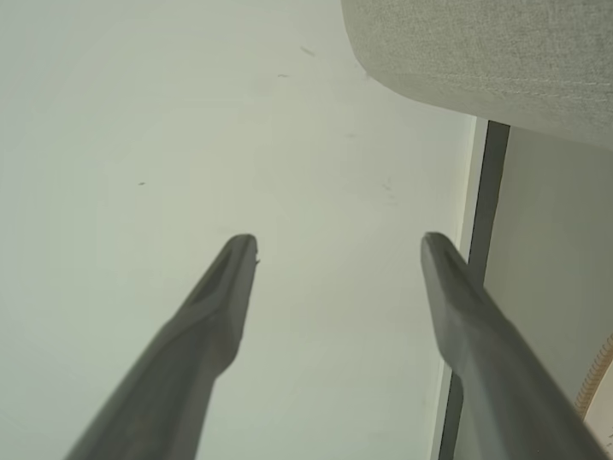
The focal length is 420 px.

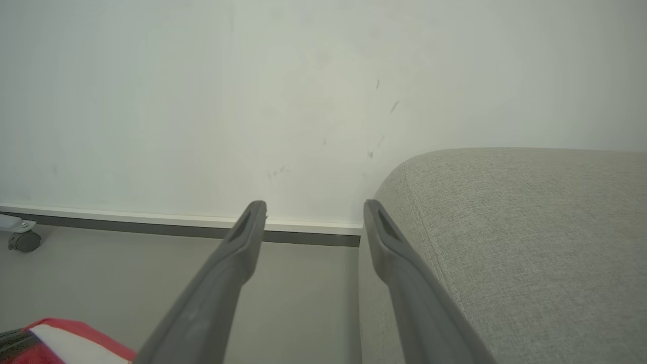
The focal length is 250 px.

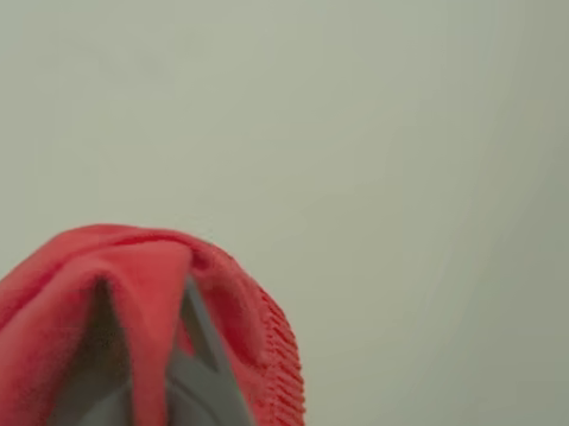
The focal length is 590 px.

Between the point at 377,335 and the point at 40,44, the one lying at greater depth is the point at 377,335.
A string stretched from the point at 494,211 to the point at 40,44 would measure 45 centimeters.
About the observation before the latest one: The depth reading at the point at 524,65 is 36 centimeters.
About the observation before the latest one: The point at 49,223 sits 67 centimeters from the camera.
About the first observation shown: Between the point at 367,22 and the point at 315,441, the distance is 83 centimeters.
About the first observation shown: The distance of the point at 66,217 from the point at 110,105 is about 18 centimeters.
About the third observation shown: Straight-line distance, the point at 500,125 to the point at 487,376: 27 centimeters.
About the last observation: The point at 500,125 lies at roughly 60 centimeters from the camera.
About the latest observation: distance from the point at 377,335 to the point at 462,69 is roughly 26 centimeters
